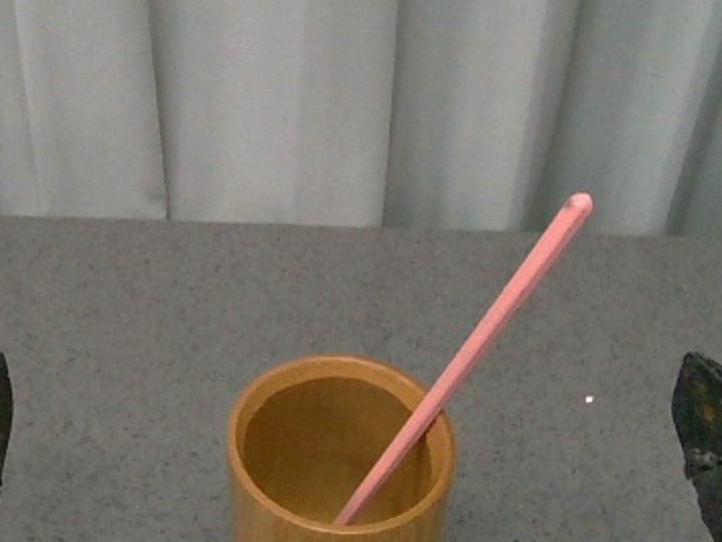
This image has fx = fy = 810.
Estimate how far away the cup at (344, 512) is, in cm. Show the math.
Physical size ≈ 7.3 cm
Endpoints: (234, 512), (445, 512)
Size in pixels = 445 − 234 = 211 px
Distance from the camera = focal length × physical size ÷ size in pixels = 810 × 7.3 ÷ 211 = 28.0 cm
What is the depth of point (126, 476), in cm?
43.0
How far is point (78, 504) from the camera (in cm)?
41.5
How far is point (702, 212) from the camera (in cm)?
67.8
